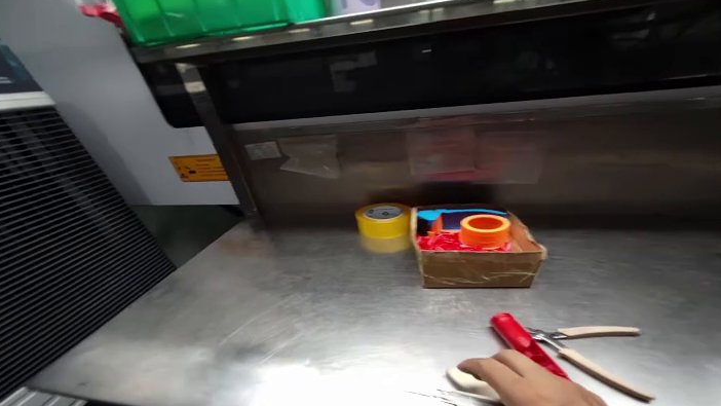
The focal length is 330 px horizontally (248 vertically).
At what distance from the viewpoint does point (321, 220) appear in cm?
76.0

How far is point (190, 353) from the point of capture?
1.178ft

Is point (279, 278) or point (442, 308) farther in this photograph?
point (279, 278)

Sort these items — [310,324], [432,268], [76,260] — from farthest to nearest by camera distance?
[76,260]
[432,268]
[310,324]

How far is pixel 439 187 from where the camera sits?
671mm

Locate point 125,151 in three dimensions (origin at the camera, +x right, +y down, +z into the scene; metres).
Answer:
(-0.604, -0.171, 0.877)

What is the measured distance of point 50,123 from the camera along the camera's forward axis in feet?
2.188

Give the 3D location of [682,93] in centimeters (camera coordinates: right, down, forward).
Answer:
(54.2, -23.6, 62.7)

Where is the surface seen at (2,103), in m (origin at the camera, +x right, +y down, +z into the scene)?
(-0.583, -0.211, 0.569)

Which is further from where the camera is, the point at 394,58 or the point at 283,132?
the point at 394,58

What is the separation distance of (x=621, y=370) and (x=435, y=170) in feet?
1.581

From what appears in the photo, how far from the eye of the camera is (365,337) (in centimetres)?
36.2

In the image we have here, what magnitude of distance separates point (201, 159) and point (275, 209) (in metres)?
0.223

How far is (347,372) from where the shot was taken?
1.026 feet

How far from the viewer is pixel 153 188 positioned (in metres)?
0.869

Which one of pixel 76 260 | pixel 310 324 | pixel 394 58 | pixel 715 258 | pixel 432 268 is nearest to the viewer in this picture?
pixel 310 324

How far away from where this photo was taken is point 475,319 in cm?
38.3

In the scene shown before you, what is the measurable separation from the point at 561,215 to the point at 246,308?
23.86 inches

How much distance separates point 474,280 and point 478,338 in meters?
0.109

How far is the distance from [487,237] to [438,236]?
86 mm

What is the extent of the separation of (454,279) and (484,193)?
0.964ft

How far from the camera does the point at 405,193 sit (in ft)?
2.301
